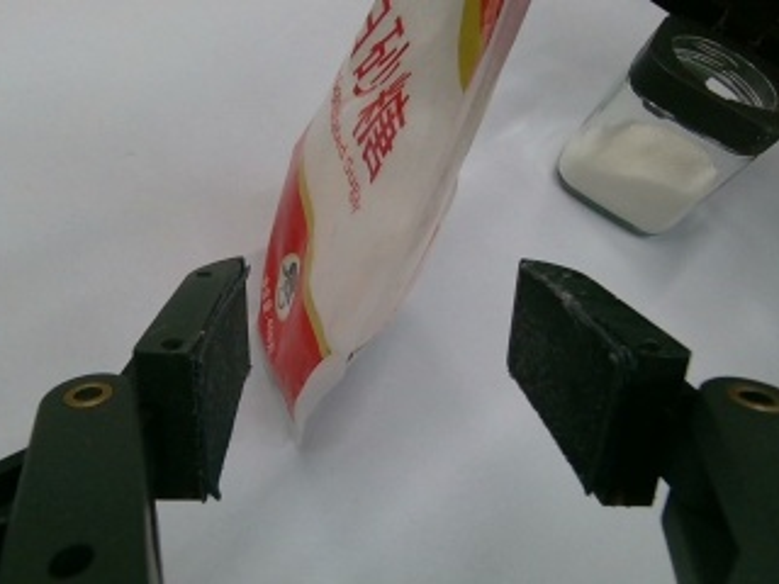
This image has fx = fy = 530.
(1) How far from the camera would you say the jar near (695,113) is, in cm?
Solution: 24.3 centimeters
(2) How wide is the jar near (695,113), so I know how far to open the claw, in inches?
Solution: 2.7 inches
